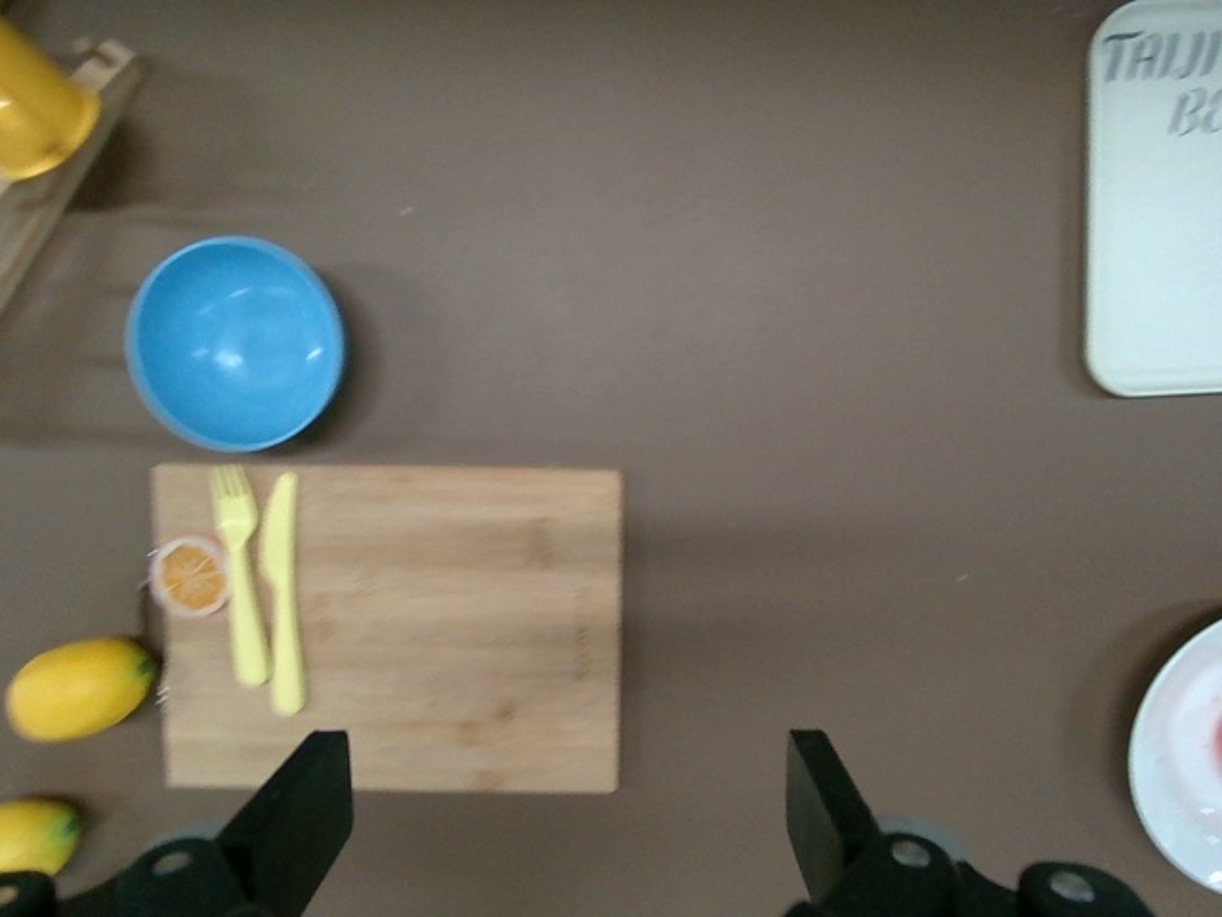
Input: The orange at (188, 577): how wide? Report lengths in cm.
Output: 5.7 centimeters
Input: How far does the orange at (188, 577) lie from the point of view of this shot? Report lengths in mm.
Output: 519 millimeters
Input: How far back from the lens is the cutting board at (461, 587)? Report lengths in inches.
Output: 20.6 inches
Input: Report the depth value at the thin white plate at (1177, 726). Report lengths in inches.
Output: 21.2 inches
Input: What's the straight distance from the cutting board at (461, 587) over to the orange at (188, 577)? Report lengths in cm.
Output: 19.3 centimeters
